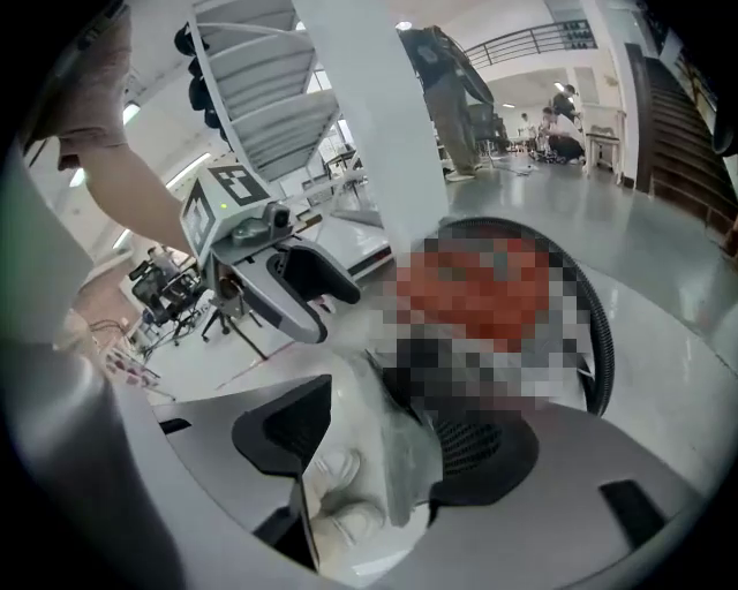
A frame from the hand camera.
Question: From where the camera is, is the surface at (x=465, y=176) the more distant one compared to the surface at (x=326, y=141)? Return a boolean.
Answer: False

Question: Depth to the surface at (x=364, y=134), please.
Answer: 496 mm from the camera.

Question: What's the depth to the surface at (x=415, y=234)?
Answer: Estimated at 716 mm.

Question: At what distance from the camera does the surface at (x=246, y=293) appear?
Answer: It's roughly 132 mm from the lens.

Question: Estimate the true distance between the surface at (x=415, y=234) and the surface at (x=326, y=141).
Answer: 6023 mm

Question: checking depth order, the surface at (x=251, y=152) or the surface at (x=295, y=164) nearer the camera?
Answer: Closer: the surface at (x=251, y=152)

